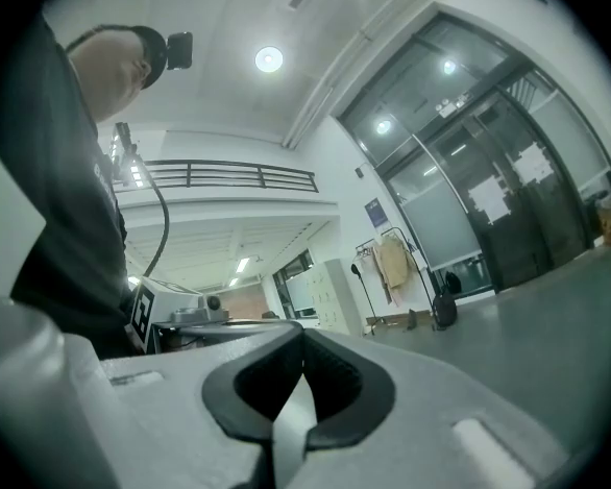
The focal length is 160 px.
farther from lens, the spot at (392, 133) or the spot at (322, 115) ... The spot at (322, 115)
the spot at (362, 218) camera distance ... 2.71 m
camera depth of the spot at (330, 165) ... 3.11 m
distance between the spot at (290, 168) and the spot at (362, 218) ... 1.89 m
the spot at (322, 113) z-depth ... 2.98 m
